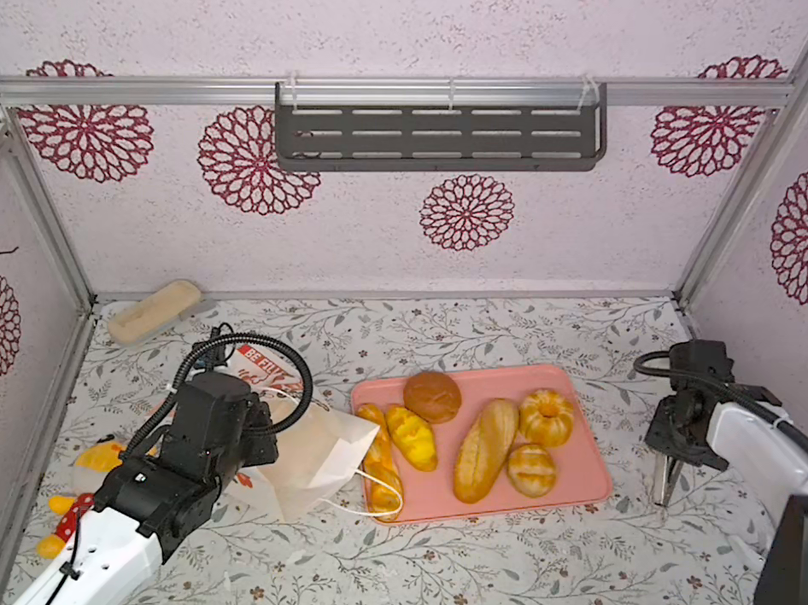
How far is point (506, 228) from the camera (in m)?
1.180
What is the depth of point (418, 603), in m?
0.871
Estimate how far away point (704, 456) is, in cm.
81.9
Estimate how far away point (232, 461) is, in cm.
64.6
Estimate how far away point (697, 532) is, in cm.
93.5
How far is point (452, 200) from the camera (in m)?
1.130
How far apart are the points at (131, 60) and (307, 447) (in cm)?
62.4
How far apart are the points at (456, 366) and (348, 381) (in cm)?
19.7
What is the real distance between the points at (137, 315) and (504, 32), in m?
0.764
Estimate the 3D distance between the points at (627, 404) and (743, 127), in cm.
48.3
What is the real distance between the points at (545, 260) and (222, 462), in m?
0.840
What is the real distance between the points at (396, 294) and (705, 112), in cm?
60.0
